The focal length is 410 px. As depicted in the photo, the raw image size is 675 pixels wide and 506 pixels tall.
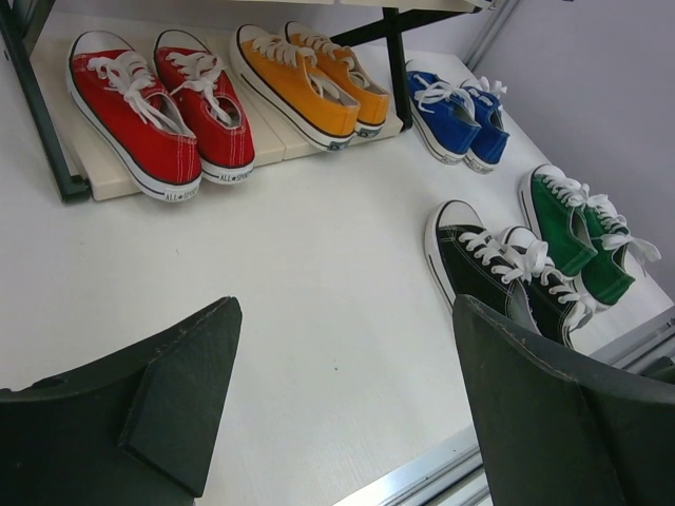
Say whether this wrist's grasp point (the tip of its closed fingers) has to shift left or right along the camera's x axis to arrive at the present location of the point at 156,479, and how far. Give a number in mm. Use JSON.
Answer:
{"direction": "left", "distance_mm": 40}

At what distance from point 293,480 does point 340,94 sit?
1.466 ft

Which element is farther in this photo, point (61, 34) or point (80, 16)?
point (80, 16)

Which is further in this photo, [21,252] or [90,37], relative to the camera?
[90,37]

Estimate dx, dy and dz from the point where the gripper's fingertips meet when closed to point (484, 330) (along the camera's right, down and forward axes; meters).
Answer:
(0.038, 0.002, -0.036)

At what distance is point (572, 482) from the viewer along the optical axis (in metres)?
0.071

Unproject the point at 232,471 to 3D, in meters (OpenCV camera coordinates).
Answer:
(-0.088, 0.175, 0.327)

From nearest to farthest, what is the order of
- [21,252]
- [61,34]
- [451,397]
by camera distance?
[21,252] < [451,397] < [61,34]

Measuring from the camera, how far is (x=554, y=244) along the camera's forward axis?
1.978ft

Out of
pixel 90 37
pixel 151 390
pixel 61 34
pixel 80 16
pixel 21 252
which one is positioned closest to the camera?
pixel 151 390

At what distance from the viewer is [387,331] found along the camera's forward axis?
457 millimetres

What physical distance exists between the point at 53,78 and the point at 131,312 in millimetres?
302

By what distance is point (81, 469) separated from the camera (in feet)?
0.210

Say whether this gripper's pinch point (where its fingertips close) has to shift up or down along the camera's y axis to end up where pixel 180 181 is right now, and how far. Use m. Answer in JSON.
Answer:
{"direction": "up", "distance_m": 0.090}

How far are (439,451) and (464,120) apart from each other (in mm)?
496

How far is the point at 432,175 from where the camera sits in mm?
658

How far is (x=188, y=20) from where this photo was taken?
63.3cm

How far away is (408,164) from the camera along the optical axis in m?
0.651

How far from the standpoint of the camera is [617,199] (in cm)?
78.4

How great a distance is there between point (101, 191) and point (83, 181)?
0.018 metres

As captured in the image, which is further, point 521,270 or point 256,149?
point 256,149

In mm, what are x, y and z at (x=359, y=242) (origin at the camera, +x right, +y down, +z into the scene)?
(20, -14, 517)

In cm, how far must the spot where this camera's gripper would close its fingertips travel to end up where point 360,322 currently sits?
30.7

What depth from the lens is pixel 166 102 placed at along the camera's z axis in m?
0.426

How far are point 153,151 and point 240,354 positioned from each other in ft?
0.691

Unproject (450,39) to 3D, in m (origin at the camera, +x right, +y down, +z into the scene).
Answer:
(0.247, -0.490, 0.934)

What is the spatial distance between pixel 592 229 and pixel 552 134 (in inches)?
13.60
